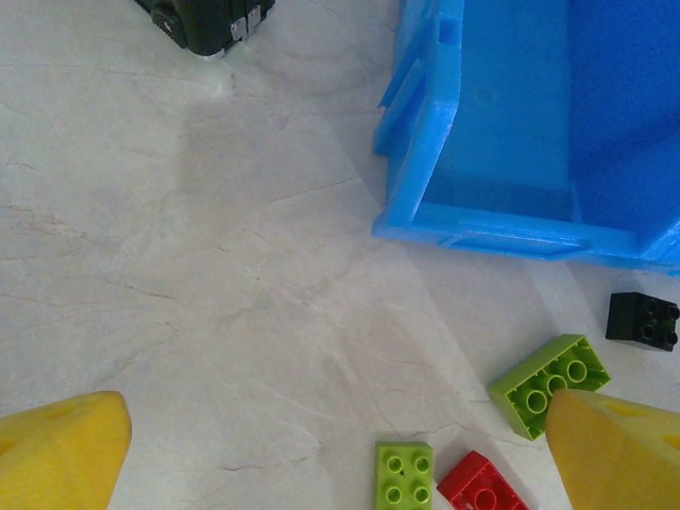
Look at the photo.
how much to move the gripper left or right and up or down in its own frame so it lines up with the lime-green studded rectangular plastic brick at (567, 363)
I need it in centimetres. right: 14 cm and down: 9 cm
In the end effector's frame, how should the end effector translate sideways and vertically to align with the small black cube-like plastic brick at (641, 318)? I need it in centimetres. right: 19 cm and down: 8 cm
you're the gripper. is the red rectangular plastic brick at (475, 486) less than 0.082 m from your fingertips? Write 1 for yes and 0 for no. 0
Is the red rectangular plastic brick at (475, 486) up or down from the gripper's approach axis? down
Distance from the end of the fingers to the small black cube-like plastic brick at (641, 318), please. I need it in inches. about 10 in
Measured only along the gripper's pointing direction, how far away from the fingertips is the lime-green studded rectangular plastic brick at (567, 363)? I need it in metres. about 0.12 m
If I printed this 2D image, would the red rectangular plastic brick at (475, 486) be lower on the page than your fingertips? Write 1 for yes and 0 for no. 1
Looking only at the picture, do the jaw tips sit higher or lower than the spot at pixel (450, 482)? higher
